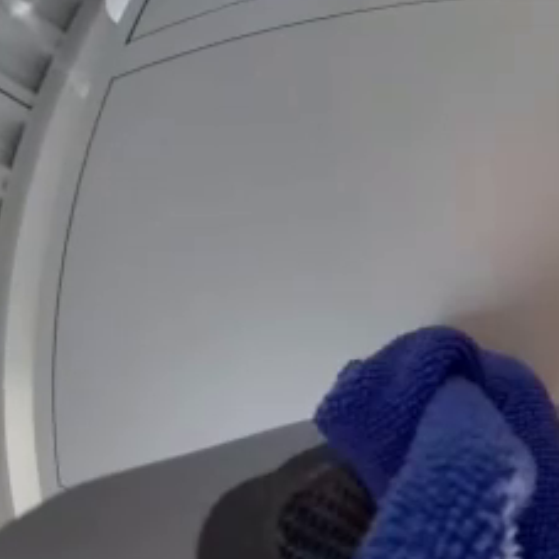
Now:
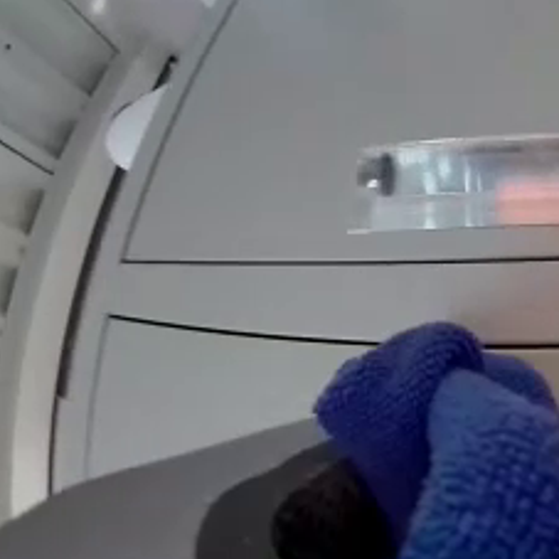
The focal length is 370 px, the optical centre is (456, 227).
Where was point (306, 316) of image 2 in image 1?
[261, 24]
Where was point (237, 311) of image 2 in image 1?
[211, 38]
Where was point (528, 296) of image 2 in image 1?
out of view
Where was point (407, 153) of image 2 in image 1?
out of view
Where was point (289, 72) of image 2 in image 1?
out of view
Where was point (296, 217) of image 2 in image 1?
out of view
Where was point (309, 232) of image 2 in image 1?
out of view
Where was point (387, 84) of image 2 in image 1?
out of view
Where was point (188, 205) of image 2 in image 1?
out of view
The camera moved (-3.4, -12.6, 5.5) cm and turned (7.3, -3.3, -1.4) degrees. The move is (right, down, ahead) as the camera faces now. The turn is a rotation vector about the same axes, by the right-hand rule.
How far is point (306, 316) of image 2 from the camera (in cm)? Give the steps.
Match in image 1: (261, 24)
Lens distortion: too large to triangulate
Depth by eye ≈ 14.0 cm
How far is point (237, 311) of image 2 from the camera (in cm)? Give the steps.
Match in image 1: (211, 38)
Lens distortion: too large to triangulate
Depth by eye ≈ 14.6 cm
